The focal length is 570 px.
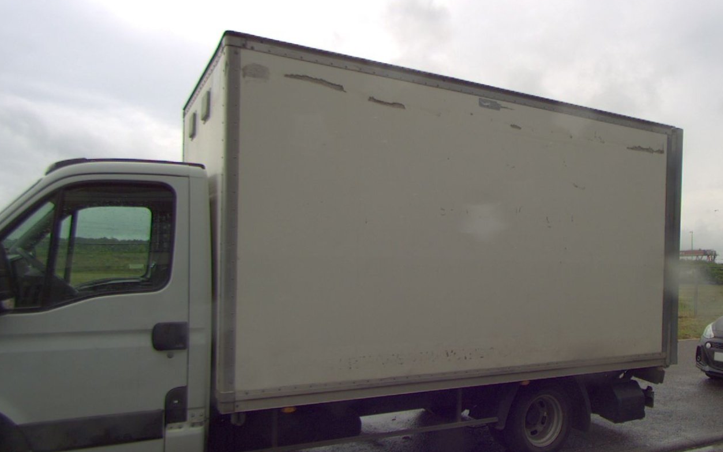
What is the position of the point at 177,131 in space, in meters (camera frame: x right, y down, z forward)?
(-1.57, -0.78, 5.28)

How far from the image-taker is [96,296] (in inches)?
135

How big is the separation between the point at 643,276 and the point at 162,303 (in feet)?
13.4

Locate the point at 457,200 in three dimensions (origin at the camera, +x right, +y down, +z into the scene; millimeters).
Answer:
(720, -188, 4212)

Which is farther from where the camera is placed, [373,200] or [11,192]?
[373,200]

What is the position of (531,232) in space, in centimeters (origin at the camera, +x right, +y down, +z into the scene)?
(138, 5, 449)

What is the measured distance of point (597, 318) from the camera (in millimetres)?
4779

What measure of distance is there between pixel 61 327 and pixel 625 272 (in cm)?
434

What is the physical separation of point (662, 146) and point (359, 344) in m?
3.48

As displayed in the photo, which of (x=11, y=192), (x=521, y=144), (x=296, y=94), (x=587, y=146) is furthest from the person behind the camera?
(x=587, y=146)

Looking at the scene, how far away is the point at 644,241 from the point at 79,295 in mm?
4521

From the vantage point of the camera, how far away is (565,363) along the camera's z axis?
14.8ft

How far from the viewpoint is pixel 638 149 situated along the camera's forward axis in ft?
16.4

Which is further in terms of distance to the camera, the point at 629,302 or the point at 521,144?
the point at 629,302

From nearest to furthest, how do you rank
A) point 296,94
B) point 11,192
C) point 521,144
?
point 11,192
point 296,94
point 521,144

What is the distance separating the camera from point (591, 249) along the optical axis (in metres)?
4.77

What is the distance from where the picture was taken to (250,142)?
366cm

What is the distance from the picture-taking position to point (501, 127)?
4.39 meters

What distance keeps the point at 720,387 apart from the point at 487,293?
17.2 feet

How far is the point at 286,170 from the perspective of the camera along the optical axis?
147 inches

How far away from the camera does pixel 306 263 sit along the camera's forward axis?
377cm

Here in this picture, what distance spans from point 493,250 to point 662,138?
2242 mm

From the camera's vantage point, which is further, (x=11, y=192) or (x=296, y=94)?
(x=296, y=94)
